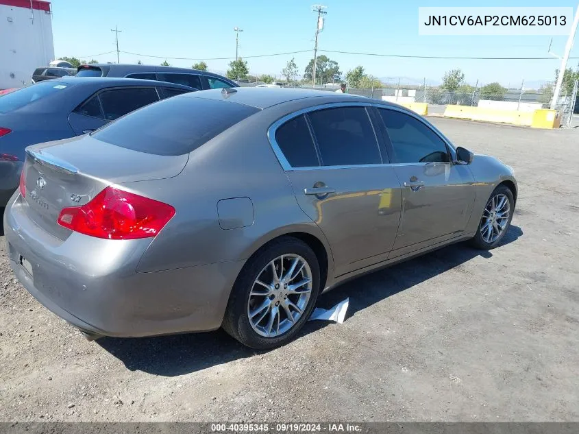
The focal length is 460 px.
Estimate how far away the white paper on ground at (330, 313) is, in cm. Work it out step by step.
Endpoints: (312, 313), (346, 313)
True size: about 26.1 cm
Size in pixels = 346 - 312 = 34 px
Depth = focal length * true size / size in pixels = 460 * 26.1 / 34 = 353.1 cm
